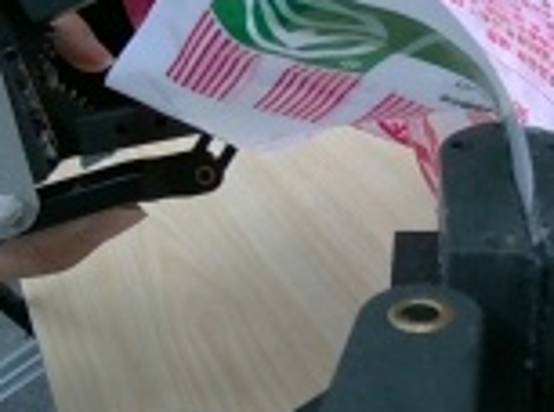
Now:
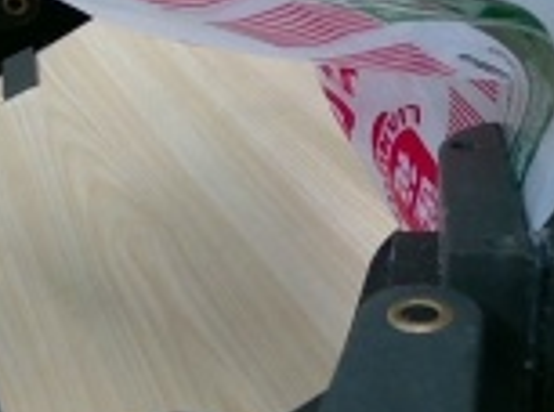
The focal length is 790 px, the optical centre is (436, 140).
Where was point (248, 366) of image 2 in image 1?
out of view
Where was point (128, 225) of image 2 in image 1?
[199, 301]
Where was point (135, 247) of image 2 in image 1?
[205, 323]
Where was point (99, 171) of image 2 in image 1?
[171, 244]
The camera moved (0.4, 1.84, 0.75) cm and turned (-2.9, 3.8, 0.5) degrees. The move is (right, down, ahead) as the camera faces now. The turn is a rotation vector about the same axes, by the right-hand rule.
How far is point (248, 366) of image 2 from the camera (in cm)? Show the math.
Same point in image 1: out of view, so can't triangulate
Depth ≈ 27.2 cm
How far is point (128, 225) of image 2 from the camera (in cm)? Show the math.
Same point in image 1: (199, 301)
Lens distortion: small
With the camera's turn undone = (199, 301) rotated by (2.9, -3.8, -0.5) degrees = (144, 265)
Shift in y = 265 - 225 = 40 px
Pixels from centre = 265 - 140 = 125 px
Depth = (focal length · move down - pixels from centre · move ahead) / shift = (790 · 1.84 - 125 · 0.75) / 40 = (1453.6 - 93.75) / 40 = 1359.85 / 40 = 34.0 cm
